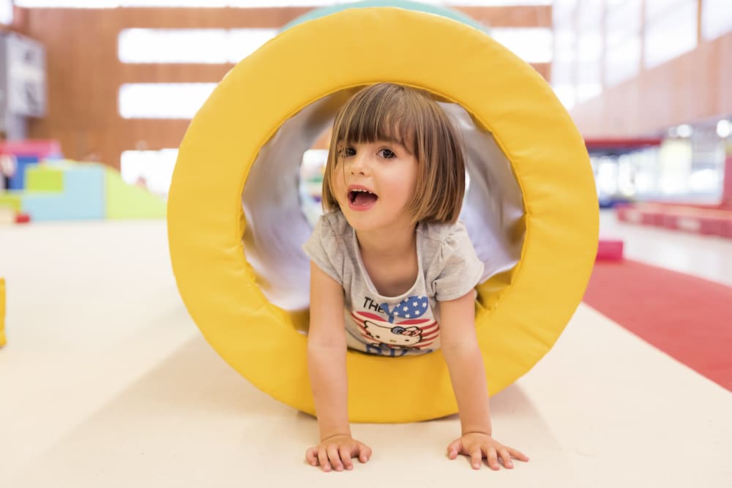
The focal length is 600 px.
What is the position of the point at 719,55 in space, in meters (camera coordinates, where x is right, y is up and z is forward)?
(3.48, 1.86, 5.91)

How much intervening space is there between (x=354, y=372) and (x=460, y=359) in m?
0.22

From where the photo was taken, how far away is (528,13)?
1255 centimetres

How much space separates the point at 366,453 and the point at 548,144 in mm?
609

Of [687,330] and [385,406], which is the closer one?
[385,406]

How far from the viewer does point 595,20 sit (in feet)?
32.5

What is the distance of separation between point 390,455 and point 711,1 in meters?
6.92

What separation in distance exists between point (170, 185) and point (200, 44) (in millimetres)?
12873

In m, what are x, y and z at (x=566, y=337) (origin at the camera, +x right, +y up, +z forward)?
(0.57, -0.27, 1.71)

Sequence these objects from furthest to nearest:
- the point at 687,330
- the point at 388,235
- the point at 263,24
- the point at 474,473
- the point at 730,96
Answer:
the point at 263,24, the point at 730,96, the point at 687,330, the point at 388,235, the point at 474,473

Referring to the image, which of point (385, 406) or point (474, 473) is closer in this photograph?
point (474, 473)

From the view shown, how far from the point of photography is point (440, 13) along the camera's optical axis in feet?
4.95

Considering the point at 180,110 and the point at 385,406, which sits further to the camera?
the point at 180,110

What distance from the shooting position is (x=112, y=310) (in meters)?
2.09

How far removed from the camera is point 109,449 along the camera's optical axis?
1.00m

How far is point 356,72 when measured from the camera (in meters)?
1.04

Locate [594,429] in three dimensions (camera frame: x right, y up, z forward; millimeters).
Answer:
(408, -332, 1073)

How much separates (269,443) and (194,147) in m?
0.53

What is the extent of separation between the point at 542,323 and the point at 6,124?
13.2 metres

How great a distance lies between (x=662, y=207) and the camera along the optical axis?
631 cm

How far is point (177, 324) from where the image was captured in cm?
192

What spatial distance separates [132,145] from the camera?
43.0ft

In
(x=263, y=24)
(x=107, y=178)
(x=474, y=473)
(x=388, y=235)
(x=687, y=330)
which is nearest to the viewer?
(x=474, y=473)
